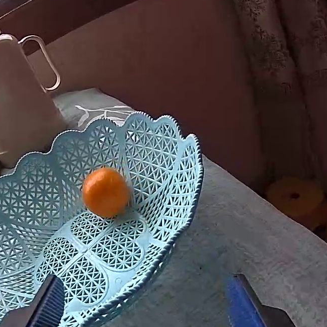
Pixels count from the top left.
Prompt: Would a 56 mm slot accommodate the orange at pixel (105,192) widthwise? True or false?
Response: True.

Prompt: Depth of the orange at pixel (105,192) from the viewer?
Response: Around 237 mm.

